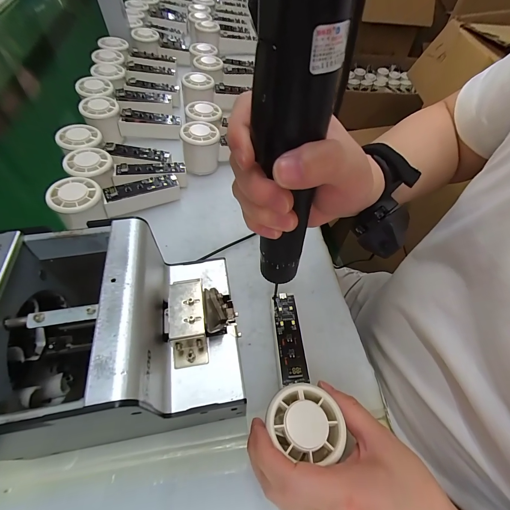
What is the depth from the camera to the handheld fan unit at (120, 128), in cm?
47.2
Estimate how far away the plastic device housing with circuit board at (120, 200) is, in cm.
36.5
